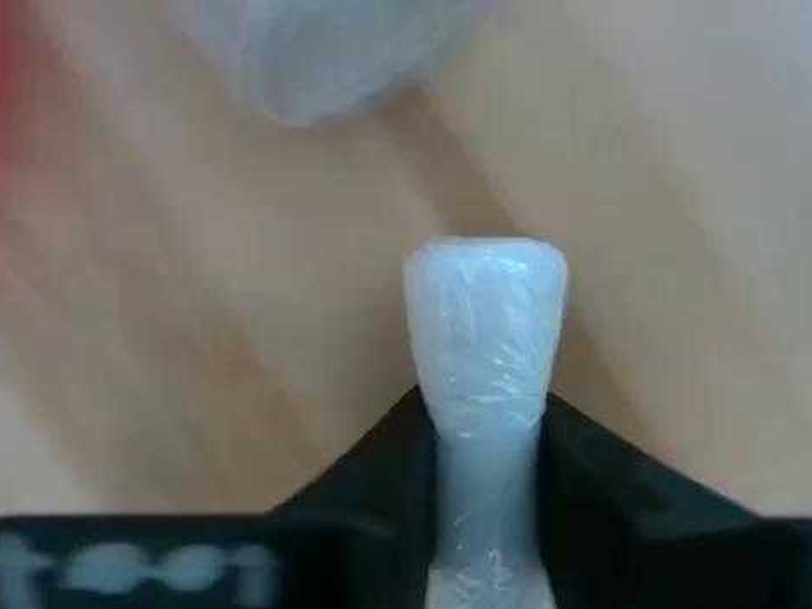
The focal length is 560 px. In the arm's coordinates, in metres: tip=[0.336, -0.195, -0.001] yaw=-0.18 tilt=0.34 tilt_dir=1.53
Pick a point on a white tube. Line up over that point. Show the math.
White tube: at (484, 328)
Spot straight below the gripper: (485, 410)
Gap right in the image ≈ -0.001 m
Gap up in the image ≈ 0.017 m
Image right, in the arm's axes = (cos(yaw), sin(yaw)) = (cos(-0.18), sin(-0.18)) = (0.984, -0.179)
Image up, in the arm's axes = (-sin(yaw), cos(yaw)) = (0.179, 0.984)
Move = gap right × image right + gap up × image up = -0.001 × (0.984, -0.179) + 0.017 × (0.179, 0.984) = (0.002, 0.017) m
Goal = tip + move = (0.336, -0.195) + (0.002, 0.017) = (0.338, -0.178) m
Length of the move = √(0.002² + 0.017²) = 0.017 m
Lined up to begin with (within 0.02 m)? 0.017 < 0.02, so yes
